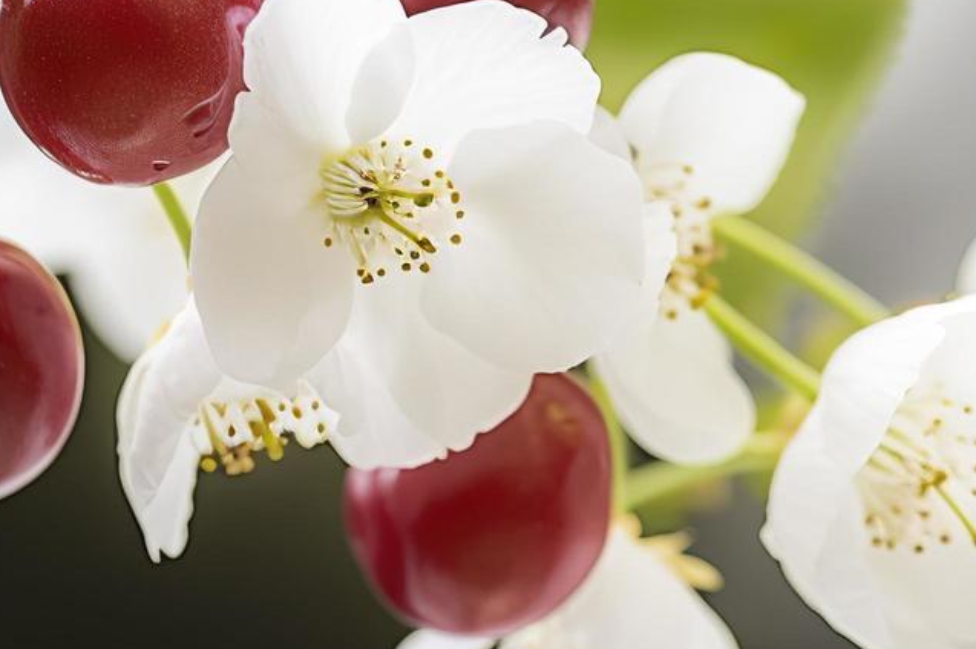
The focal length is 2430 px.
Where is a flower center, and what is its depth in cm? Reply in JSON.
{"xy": [924, 476], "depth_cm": 18.0}
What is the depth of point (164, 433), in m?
0.154
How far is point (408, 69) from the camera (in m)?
0.148
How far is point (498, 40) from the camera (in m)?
0.147
